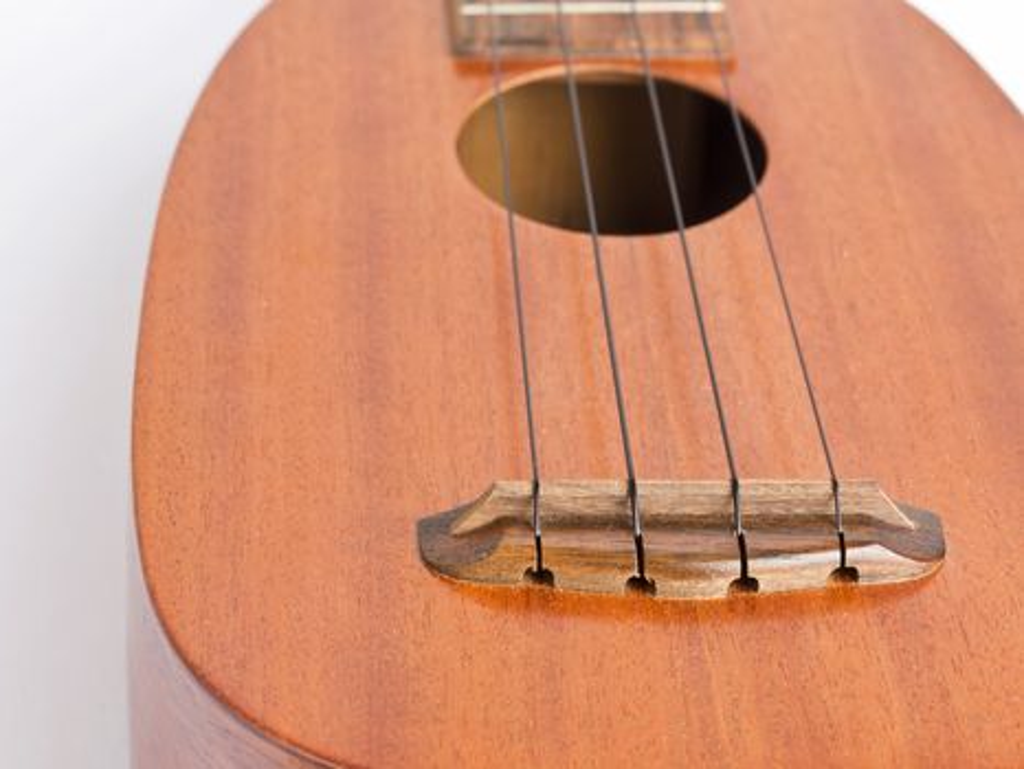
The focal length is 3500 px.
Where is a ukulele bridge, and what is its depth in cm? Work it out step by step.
Location: (682, 535)
Edge pixels: (418, 535), (941, 535)
Span in pixels = 941 - 418 = 523 px
True span ~ 7.0 cm
Distance = focal length * true span / span in pixels = 3500 * 7.0 / 523 = 46.8 cm
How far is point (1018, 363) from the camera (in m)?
0.499
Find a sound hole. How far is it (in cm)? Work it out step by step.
Location: (611, 154)
Edge pixels: (458, 146), (765, 163)
Span in pixels = sqrt((765 - 458)**2 + (163 - 146)**2) = 307 px
True span ~ 5.0 cm
Distance = focal length * true span / span in pixels = 3500 * 5.0 / 307 = 57.0 cm
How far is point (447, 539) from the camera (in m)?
0.469
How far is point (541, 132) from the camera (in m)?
0.570
